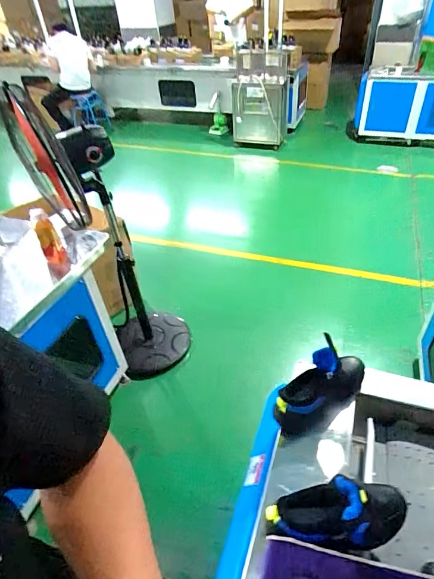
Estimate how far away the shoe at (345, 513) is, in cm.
62.6
